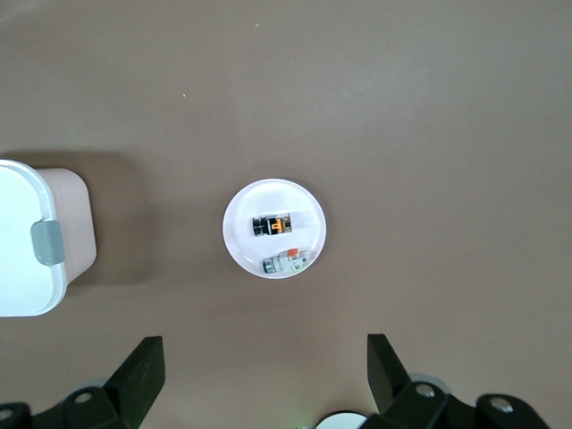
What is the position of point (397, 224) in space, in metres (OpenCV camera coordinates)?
(0.197, 0.016, 0.625)

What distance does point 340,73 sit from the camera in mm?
573

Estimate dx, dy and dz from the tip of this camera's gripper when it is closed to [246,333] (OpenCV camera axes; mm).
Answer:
(-72, 174, 520)

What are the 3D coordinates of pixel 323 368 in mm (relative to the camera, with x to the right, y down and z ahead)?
(70, 308, 695)

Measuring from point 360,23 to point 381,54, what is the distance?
0.191ft

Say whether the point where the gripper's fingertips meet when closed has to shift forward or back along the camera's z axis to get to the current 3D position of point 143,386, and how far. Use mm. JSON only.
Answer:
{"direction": "back", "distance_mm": 36}

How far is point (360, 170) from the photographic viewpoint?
0.606m

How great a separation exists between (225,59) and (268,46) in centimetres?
7.4

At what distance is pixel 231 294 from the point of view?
2.189ft

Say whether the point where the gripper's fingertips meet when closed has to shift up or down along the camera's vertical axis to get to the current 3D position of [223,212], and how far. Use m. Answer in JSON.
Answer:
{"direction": "up", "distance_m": 0.066}

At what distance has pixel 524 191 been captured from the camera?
0.602 m

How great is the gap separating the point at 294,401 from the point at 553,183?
0.642m

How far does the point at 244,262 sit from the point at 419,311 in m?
0.347

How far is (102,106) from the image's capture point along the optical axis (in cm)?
59.9

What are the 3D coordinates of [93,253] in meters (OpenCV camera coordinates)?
(-0.358, 0.069, 0.631)

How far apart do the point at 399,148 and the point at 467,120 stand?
0.122 metres

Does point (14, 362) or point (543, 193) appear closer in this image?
point (543, 193)

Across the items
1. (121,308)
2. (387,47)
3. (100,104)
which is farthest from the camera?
(121,308)

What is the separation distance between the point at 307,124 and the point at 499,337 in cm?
54.7

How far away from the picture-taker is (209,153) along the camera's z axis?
610 mm

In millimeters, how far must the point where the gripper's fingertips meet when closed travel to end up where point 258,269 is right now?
475

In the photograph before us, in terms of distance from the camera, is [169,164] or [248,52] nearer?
[248,52]

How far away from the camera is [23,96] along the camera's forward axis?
60.0 centimetres

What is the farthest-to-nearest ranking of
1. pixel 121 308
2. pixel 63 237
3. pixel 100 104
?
pixel 121 308
pixel 100 104
pixel 63 237

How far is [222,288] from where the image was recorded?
665 millimetres

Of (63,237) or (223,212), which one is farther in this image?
(223,212)

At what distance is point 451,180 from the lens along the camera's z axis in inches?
23.75
